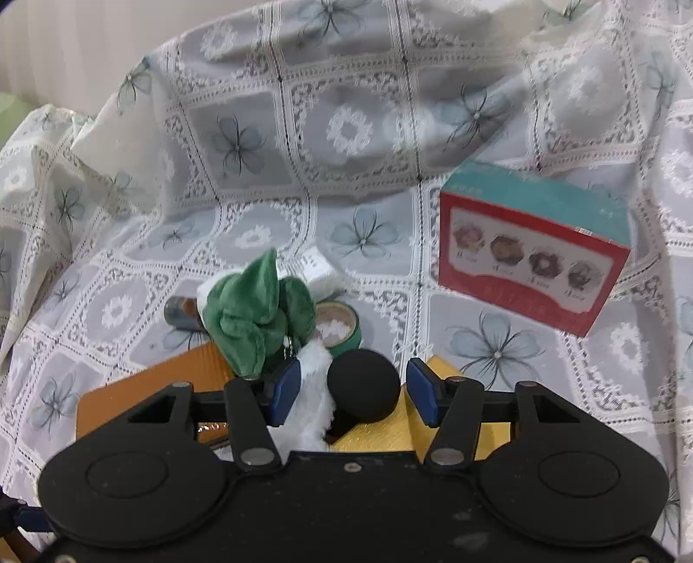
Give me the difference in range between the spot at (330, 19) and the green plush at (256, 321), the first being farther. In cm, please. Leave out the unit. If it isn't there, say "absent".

3.5

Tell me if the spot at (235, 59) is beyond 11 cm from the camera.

yes

